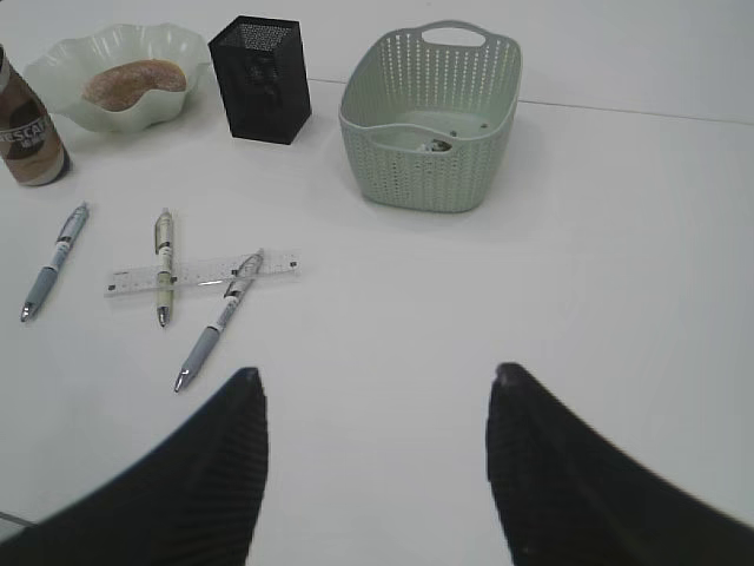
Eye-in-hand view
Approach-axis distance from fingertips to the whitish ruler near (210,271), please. 35.1 centimetres
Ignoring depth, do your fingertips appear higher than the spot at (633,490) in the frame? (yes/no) Yes
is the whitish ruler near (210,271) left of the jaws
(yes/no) Yes
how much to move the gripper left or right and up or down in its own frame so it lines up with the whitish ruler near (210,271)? Left 13.4 centimetres, then down 14.1 centimetres
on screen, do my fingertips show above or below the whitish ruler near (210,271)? Below
